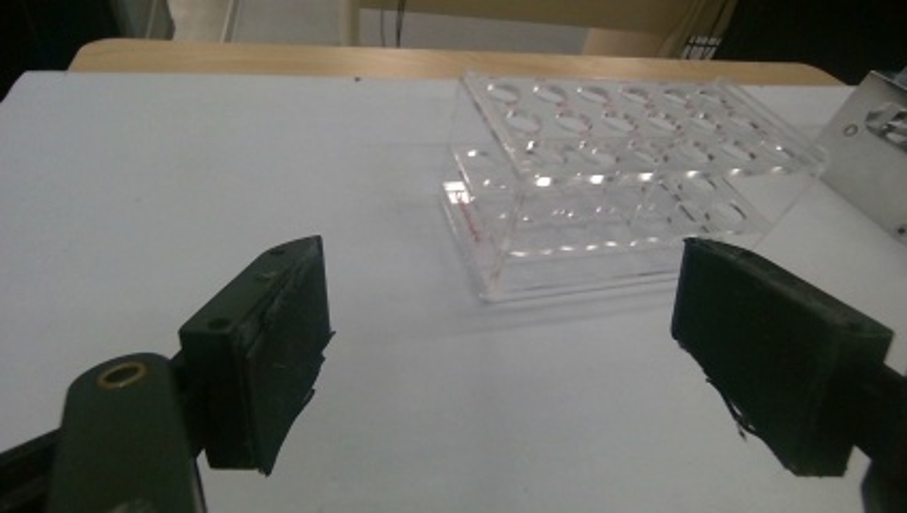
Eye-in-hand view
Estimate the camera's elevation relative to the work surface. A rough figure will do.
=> 6 in
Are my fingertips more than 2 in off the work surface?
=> yes
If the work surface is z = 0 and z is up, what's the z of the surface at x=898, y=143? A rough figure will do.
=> 2 in
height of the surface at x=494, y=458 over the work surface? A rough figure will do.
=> 0 in
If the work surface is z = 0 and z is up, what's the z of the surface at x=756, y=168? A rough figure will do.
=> 3 in
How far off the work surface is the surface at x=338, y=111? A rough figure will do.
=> 0 in
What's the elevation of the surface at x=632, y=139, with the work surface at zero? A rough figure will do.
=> 3 in
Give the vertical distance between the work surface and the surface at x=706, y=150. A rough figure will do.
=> 3 in
